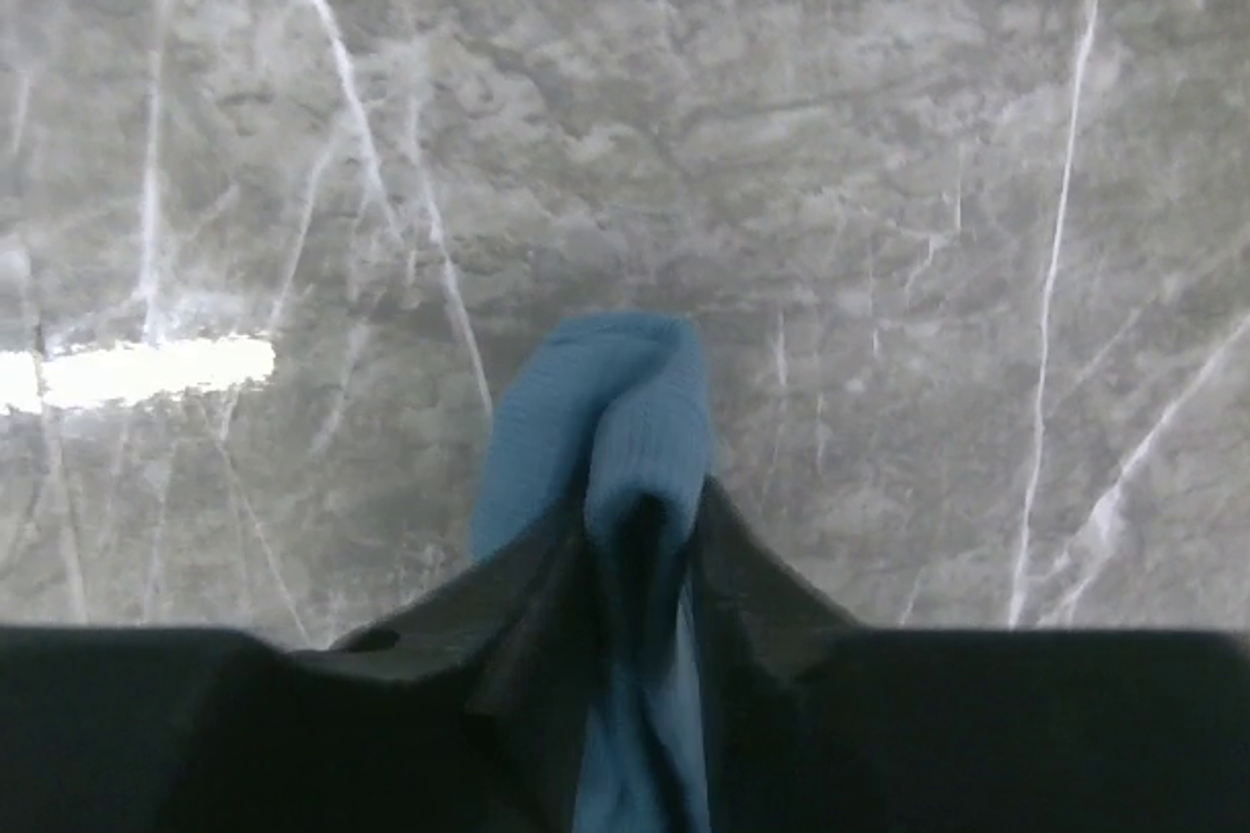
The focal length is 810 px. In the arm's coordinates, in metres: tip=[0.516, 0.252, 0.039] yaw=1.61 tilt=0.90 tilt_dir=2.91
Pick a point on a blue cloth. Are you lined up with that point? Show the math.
Blue cloth: at (609, 397)
Going straight down, the gripper lands at: (644, 495)
Error right in the picture ≈ -0.004 m
Error up in the picture ≈ 0.017 m
Picture right, in the arm's axes = (cos(yaw), sin(yaw)) = (cos(1.61), sin(1.61)) = (-0.039, 0.999)
Picture up, in the arm's axes = (-sin(yaw), cos(yaw)) = (-0.999, -0.039)
Move = error right · picture right + error up · picture up = -0.004 · (-0.039, 0.999) + 0.017 · (-0.999, -0.039) = (-0.017, -0.005) m
New position = tip + move = (0.516, 0.252) + (-0.017, -0.005) = (0.499, 0.247) m
Distance to move = √((-0.017)² + (-0.005)²) = 0.018 m
Lined up (within 0.02 m)? 0.018 < 0.02, so yes
